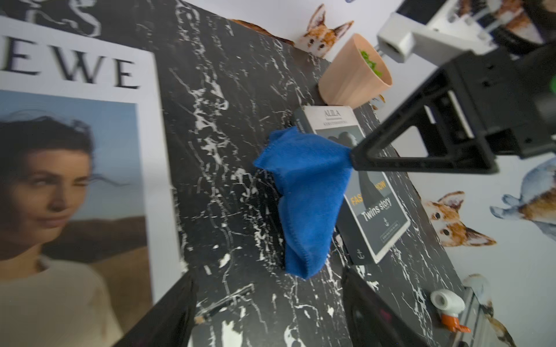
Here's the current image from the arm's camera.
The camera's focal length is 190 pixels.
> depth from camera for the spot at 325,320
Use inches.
10.0 inches
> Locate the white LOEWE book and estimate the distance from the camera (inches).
74,149, 6.8 inches
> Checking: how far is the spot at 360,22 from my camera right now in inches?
21.2 inches
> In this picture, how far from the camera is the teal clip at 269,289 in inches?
not in frame
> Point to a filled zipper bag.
no filled zipper bag visible
